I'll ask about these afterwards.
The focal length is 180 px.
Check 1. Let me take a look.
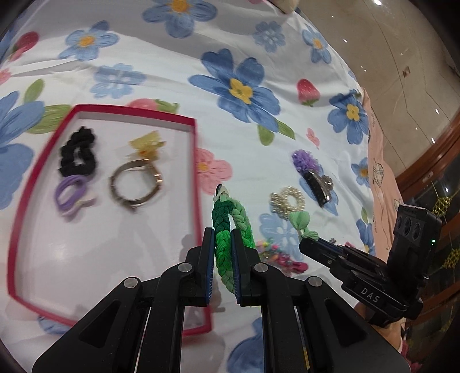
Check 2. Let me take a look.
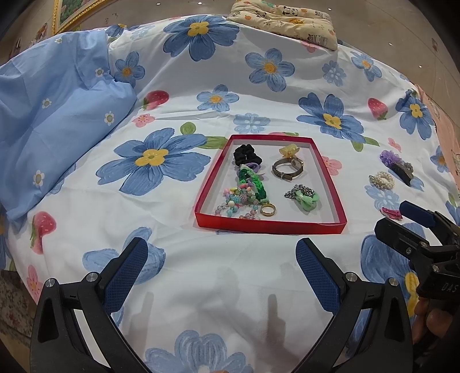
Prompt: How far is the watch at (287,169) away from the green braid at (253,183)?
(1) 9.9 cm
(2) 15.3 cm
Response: 1

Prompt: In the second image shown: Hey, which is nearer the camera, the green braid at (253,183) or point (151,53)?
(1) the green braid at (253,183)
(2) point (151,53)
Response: 1

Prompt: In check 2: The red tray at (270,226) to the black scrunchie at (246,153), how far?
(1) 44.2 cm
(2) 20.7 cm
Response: 2

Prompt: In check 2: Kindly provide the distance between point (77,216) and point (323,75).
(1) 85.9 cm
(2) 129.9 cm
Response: 1

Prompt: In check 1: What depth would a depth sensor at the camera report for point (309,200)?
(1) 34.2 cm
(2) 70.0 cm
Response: 1

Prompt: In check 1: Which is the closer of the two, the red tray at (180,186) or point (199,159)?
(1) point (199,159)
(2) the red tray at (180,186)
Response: 2

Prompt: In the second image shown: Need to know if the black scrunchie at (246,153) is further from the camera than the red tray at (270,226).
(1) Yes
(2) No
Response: 1

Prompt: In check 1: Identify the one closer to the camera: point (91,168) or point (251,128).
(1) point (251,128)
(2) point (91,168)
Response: 2

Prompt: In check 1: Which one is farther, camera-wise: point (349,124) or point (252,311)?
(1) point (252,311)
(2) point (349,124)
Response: 2

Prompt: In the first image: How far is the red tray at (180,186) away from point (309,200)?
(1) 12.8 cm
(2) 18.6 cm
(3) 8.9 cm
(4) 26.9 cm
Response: 4

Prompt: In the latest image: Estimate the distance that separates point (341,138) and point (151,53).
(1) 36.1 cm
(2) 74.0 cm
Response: 2

